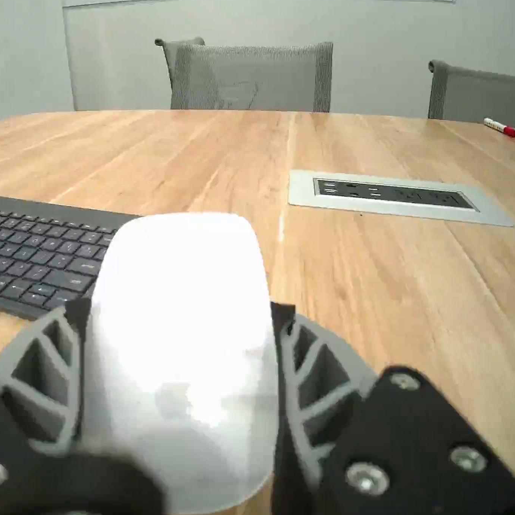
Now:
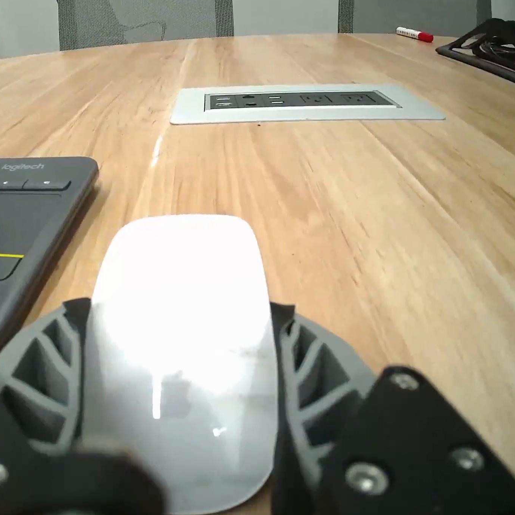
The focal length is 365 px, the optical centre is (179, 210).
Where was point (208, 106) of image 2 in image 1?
[317, 190]
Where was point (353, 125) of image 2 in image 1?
[439, 225]
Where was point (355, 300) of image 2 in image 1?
[429, 360]
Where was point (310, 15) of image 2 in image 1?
[401, 92]
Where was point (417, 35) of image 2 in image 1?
[503, 129]
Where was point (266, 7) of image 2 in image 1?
[357, 75]
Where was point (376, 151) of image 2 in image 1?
[455, 251]
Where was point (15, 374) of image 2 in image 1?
on the gripper
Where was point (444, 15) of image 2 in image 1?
out of view
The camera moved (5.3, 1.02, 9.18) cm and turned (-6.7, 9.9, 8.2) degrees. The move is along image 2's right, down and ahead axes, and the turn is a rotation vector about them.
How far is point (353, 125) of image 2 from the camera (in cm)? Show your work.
In image 1: (439, 225)
Lens distortion: too large to triangulate
Depth by eye ≈ 29.7 cm
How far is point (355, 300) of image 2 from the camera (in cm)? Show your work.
In image 1: (429, 360)
Lens distortion: too large to triangulate
Depth by eye ≈ 13.7 cm
